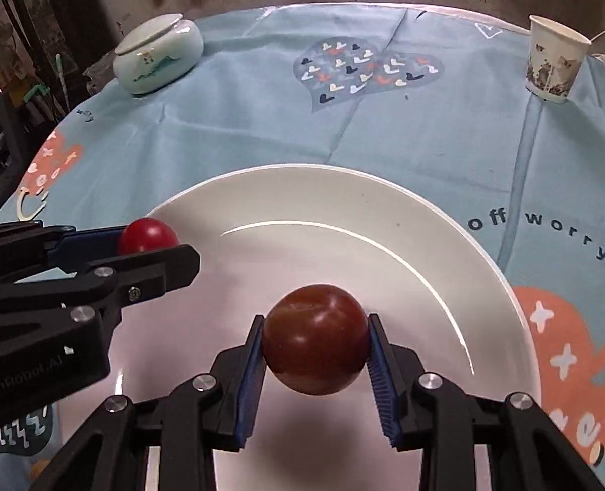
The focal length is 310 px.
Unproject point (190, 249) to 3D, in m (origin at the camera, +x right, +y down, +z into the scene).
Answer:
(-0.047, 0.002, 0.124)

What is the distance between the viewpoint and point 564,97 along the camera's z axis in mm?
211

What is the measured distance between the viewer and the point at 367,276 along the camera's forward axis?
160 millimetres

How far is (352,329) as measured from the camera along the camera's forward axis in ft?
0.326

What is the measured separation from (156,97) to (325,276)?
0.344 meters

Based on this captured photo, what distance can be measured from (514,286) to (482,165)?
9.5cm

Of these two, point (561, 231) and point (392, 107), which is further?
point (392, 107)

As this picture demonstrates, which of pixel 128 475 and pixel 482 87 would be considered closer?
pixel 128 475

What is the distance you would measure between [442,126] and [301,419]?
233mm

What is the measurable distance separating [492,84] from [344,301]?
288mm

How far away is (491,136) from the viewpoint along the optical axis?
207 millimetres

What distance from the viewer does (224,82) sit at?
32.0cm

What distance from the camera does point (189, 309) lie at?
175mm

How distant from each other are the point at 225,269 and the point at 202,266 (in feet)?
0.050

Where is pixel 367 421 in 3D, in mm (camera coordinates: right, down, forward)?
(30, 83, 127)

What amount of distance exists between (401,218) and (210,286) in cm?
11.5

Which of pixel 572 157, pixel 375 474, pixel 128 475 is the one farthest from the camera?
pixel 572 157

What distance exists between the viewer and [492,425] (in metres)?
0.059

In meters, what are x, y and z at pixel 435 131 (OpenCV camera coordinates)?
(0.106, -0.092, 0.221)

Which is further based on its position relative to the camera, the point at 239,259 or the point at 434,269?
the point at 239,259

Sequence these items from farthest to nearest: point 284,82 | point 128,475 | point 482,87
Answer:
point 284,82
point 482,87
point 128,475

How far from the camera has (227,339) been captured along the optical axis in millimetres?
162

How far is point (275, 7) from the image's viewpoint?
445mm
